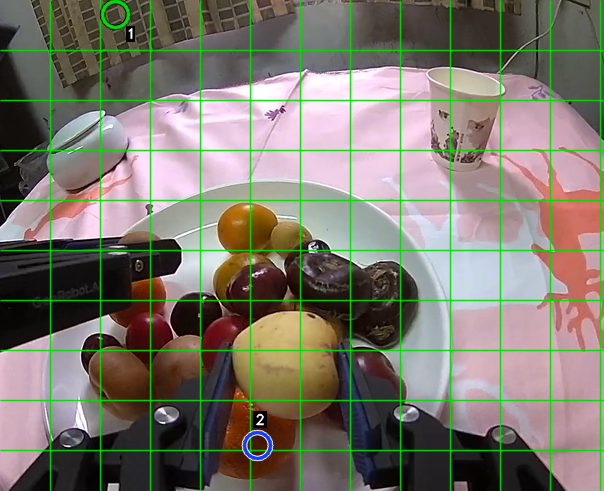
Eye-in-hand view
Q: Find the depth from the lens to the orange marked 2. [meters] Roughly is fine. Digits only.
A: 0.12
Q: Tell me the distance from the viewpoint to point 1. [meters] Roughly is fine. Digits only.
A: 0.80
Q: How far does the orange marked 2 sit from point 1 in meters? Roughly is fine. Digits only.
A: 1.27
